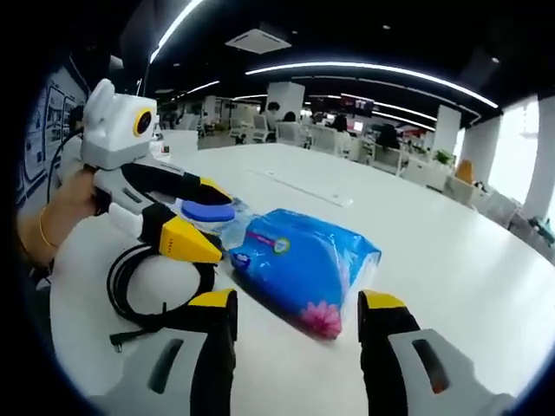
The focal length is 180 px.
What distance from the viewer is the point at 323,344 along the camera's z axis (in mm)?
131

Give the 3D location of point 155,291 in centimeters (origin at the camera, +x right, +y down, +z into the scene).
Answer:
(-15.1, 8.7, 14.2)

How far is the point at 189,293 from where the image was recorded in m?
0.155

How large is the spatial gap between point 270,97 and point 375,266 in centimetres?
552.0

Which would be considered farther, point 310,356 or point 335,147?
point 335,147

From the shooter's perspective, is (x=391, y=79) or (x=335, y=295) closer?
(x=335, y=295)

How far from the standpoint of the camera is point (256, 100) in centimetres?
475.0

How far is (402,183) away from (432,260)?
0.577 meters

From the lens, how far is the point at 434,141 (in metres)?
4.050

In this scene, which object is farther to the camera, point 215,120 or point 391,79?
point 215,120

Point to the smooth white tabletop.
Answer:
[451,252]

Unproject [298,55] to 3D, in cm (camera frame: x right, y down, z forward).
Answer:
(9.3, -370.8, 320.2)

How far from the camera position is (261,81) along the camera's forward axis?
4390 mm

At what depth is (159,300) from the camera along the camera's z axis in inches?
5.33

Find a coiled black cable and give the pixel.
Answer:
[142,290]

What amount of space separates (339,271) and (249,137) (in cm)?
445.5

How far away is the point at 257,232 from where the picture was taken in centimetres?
18.8

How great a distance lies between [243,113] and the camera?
4.878 m

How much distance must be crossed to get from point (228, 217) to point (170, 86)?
6.366 meters
